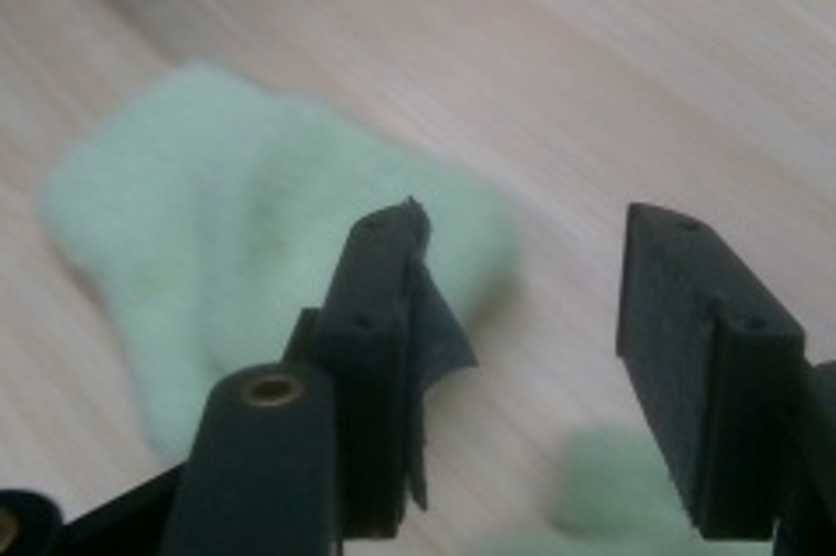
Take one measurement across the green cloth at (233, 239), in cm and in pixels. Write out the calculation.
True size ≈ 8.2 cm
Edges: (107, 303), (411, 151)
Apparent size = √((411 - 107)² + (303 - 151)²) = 340 px
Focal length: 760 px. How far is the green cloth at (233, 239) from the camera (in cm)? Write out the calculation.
Depth = focal length × true size / apparent size = 760 × 8.2 / 340 = 18.3 cm
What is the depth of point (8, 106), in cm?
22.1
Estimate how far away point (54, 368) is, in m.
0.180
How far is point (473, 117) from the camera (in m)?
0.199
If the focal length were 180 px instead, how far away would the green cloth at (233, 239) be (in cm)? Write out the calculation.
Depth = focal length × true size / apparent size = 180 × 8.2 / 340 = 4.3 cm
